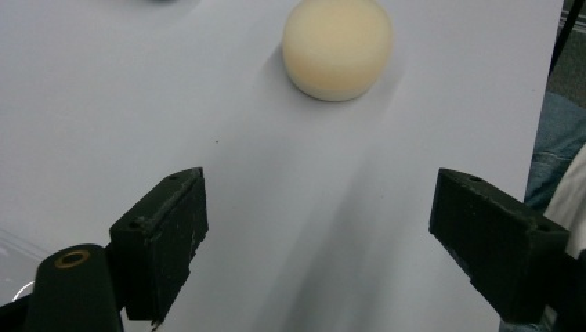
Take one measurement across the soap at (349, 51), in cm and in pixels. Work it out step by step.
Physical size: about 6.3 cm
Edge pixels: (282, 51), (390, 51)
Apparent size = 390 - 282 = 108 px
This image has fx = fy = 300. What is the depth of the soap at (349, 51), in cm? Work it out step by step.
Depth = focal length * physical size / apparent size = 300 * 6.3 / 108 = 17.5 cm
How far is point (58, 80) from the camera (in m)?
0.211
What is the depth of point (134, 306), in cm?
6.8
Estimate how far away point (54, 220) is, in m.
0.172
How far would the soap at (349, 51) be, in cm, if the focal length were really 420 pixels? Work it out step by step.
Depth = focal length * physical size / apparent size = 420 * 6.3 / 108 = 24.5 cm
